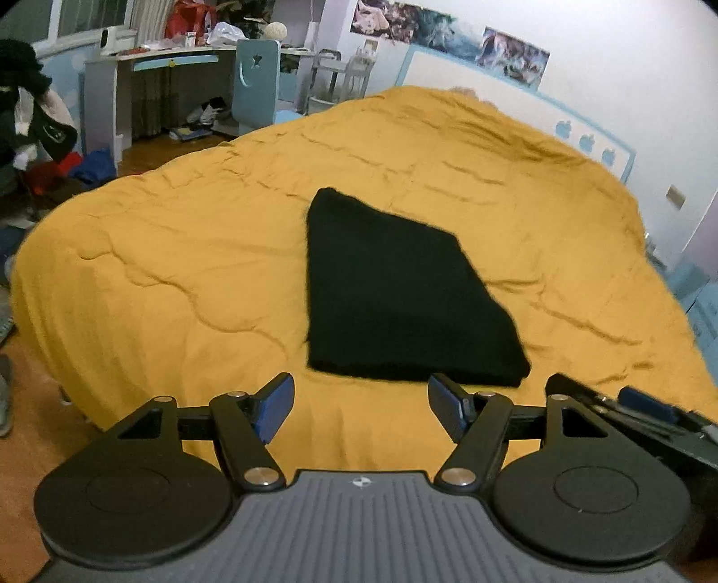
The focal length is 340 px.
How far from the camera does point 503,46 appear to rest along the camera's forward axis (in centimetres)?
122.1

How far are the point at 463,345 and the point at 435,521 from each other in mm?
295

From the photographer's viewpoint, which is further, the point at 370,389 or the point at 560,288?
the point at 560,288

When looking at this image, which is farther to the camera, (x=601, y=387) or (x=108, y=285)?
(x=601, y=387)

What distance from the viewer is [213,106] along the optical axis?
1.662 metres

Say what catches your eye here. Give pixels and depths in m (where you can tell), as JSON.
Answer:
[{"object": "desk", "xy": [124, 97]}, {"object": "blue chair", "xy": [254, 81], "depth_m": 0.979}, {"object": "black garment", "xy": [395, 296], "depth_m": 0.357}]

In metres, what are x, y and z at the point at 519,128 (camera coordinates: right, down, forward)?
(0.671, -0.734, 1.210)

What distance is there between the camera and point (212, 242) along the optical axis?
353mm

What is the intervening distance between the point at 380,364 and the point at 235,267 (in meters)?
0.180

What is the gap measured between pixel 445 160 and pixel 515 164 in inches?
17.29

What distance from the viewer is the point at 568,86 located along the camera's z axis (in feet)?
3.965

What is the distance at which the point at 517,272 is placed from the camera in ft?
1.753

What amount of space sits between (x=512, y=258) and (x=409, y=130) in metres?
0.694

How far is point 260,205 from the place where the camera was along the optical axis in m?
0.453

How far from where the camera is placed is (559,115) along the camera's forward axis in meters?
1.294

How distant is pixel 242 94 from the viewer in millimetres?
1049

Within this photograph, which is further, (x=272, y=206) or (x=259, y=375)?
(x=272, y=206)

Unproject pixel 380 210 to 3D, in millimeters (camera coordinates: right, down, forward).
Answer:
(28, -146, 550)
